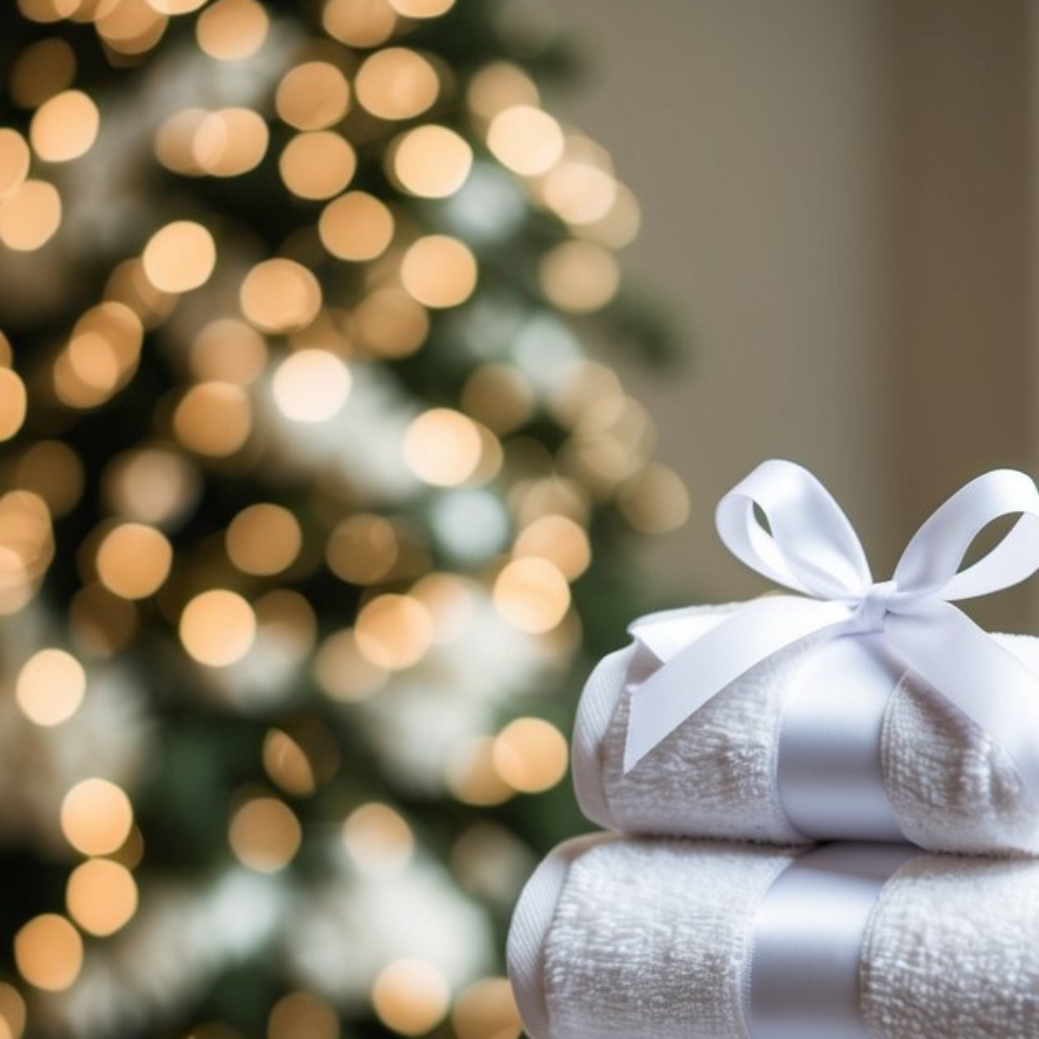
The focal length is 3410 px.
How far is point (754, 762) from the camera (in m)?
0.833
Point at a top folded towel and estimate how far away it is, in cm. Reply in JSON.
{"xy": [886, 752], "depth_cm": 81.7}
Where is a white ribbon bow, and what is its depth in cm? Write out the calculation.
Location: (865, 607)
Edges: (632, 622), (1024, 579)
Apparent size = √((1024 - 632)² + (622 - 579)²) = 394 px
Actual size ≈ 9.9 cm
Distance from the camera = focal length × actual size / apparent size = 3410 × 9.9 / 394 = 85.7 cm
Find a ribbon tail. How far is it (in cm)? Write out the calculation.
Location: (719, 665)
Edges: (629, 728), (836, 601)
Apparent size = √((836 - 629)² + (728 - 601)²) = 243 px
Actual size ≈ 6.0 cm
Distance from the camera = focal length × actual size / apparent size = 3410 × 6.0 / 243 = 84.2 cm
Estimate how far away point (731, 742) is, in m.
0.837
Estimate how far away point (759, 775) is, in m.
0.834
